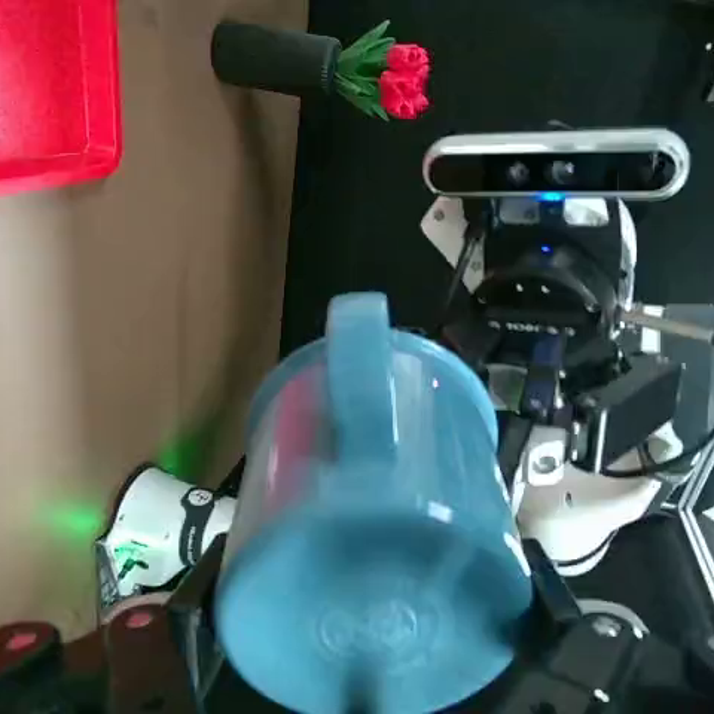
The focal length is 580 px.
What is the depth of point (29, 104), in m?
0.578
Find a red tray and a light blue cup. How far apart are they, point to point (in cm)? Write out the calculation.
Red tray: at (26, 67), depth ≈ 56.6 cm
Light blue cup: at (375, 591), depth ≈ 11.6 cm
Gap across the image ≈ 50.6 cm
Depth gap = 56.6 − 11.6 = 45.0 cm
Distance = √(gap across the image² + depth gap²) = √(50.6² + 45.0²) = 67.7 cm
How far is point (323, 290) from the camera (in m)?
1.465
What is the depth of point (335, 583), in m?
0.114
